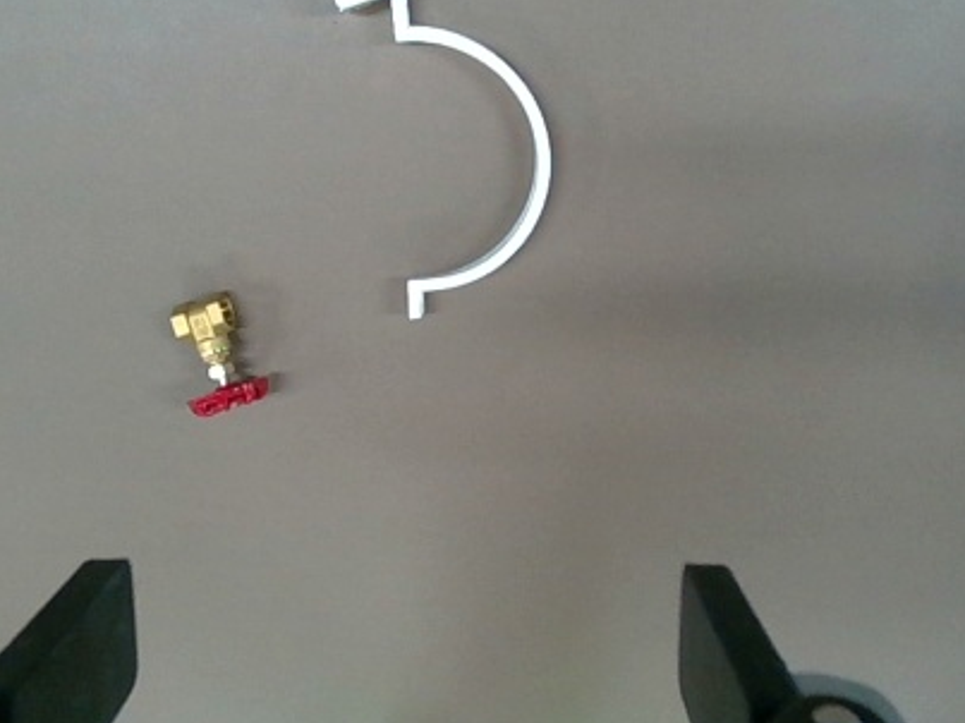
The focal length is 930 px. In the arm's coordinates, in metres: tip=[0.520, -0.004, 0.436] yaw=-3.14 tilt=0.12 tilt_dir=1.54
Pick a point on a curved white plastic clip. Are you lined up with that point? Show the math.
Curved white plastic clip: pixel (405, 32)
Where the gripper would land: (451, 219)
Offset right in the picture ≈ -0.024 m
Offset up in the picture ≈ 0.116 m
Picture right, in the arm's axes = (cos(yaw), sin(yaw)) = (cos(-3.14), sin(-3.14)) = (-1.000, -0.002)
Picture up, in the arm's axes = (-sin(yaw), cos(yaw)) = (0.002, -1.000)
Move = offset right × picture right + offset up × picture up = -0.024 × (-1.000, -0.002) + 0.116 × (0.002, -1.000) = (0.024, -0.116) m
Goal = tip + move = (0.520, -0.004) + (0.024, -0.116) = (0.544, -0.120) m
Distance to move = √(0.024² + (-0.116)²) = 0.118 m
Lined up (within 0.02 m)? 0.118 ≥ 0.02, so no
